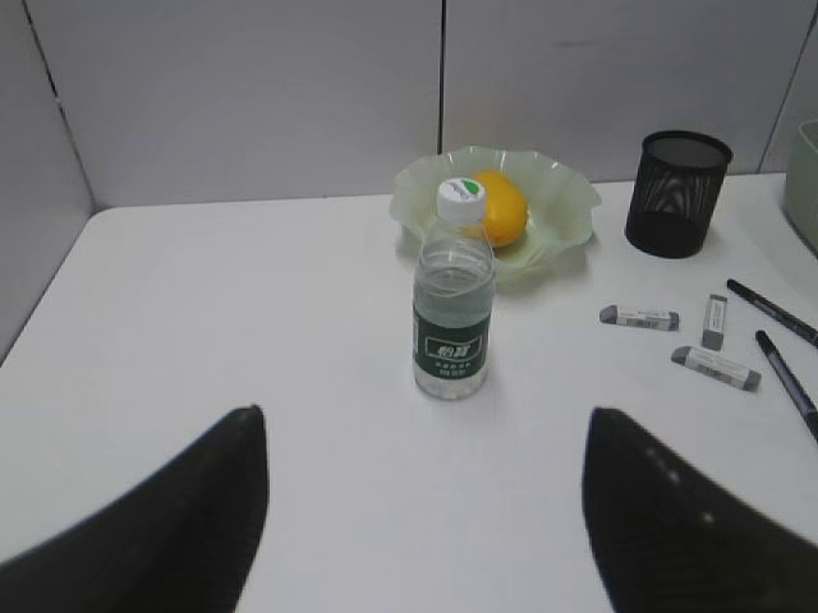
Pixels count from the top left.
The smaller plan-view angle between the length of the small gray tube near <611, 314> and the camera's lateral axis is 14°.
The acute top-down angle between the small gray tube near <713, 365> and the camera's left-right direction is 36°.
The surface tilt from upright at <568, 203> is 28°.
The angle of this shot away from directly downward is 50°.
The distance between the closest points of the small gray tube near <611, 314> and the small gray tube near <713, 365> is 0.030 meters.
